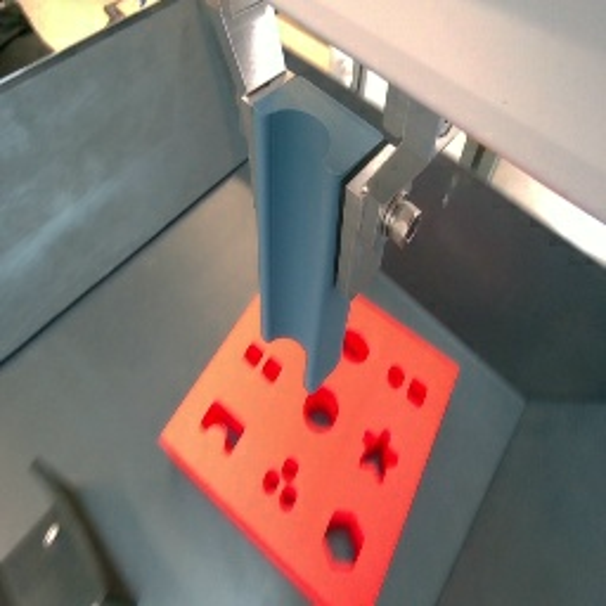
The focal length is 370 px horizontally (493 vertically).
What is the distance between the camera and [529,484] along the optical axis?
37.2 cm

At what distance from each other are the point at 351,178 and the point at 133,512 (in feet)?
1.252

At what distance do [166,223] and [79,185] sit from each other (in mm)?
118

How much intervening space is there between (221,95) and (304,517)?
49.3cm

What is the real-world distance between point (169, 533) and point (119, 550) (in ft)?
0.161

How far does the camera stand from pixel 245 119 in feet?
0.425

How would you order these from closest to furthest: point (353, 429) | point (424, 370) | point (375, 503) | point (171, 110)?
point (375, 503)
point (353, 429)
point (424, 370)
point (171, 110)

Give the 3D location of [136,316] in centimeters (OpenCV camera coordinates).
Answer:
(-21.2, 1.3, 48.7)

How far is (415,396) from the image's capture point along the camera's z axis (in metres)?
0.405

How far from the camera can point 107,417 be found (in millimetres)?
426

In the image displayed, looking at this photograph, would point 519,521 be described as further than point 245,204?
No

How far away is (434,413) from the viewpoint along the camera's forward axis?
0.382 m

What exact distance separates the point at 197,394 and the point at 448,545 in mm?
283

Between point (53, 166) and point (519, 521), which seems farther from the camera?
point (53, 166)

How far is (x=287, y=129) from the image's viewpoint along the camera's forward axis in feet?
0.415

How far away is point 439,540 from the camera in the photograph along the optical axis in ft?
1.233

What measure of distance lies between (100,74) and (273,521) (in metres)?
0.490

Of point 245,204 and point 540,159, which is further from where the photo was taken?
point 245,204

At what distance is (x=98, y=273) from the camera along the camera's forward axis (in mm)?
503

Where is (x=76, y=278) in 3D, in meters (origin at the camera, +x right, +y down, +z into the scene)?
(-0.293, -0.025, 0.490)

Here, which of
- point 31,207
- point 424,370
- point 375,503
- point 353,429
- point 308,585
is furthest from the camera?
point 31,207

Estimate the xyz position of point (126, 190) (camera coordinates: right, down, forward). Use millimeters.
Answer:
(-241, -120, 523)

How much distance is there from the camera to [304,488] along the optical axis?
34.8 cm
